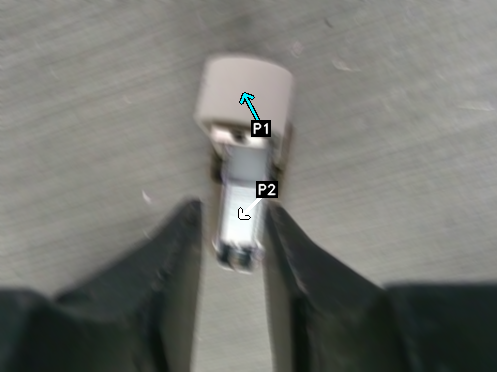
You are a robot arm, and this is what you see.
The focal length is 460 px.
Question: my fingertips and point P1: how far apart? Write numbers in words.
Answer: four centimetres

